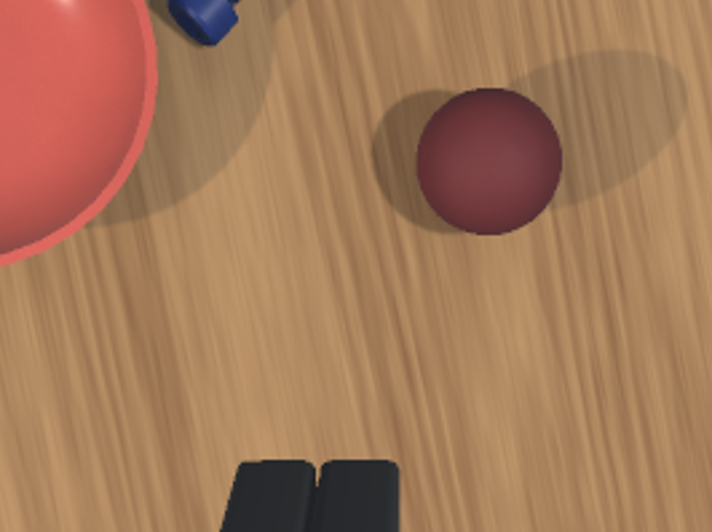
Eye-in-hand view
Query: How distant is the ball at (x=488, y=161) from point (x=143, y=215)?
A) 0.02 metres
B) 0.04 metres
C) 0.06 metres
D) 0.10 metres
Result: D
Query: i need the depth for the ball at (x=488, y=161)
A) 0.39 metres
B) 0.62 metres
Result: A
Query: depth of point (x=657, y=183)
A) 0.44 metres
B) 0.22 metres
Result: A
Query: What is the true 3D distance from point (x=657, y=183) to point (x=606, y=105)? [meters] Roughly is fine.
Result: 0.03 metres.
